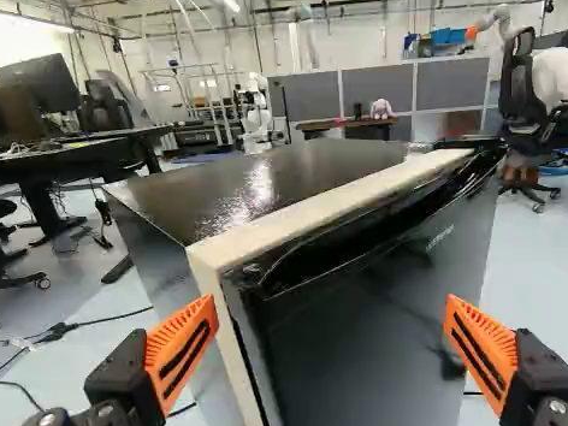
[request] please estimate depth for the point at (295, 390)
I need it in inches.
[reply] 8 in
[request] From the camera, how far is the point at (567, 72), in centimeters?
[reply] 158 cm
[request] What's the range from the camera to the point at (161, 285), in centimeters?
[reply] 36 cm
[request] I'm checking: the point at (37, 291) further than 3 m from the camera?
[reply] No
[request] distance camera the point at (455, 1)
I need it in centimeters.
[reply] 598 cm
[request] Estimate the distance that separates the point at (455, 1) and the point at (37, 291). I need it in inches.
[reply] 325 in
